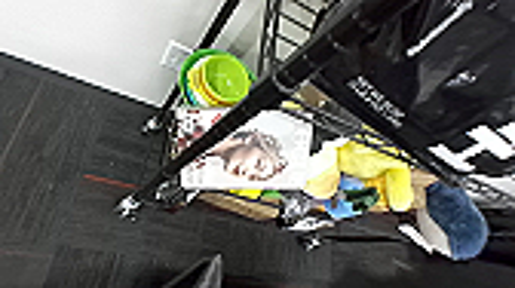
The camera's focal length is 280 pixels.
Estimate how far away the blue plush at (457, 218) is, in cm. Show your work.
True size ≈ 10.5 cm
Opposite edges: (443, 226), (475, 208)
Size in pixels = √((475 - 443)² + (226 - 208)²) = 37 px
Depth = focal length × true size / size in pixels = 280 × 10.5 / 37 = 79.5 cm
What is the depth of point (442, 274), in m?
1.80
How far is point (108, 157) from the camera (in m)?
1.08
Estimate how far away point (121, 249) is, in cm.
101.4
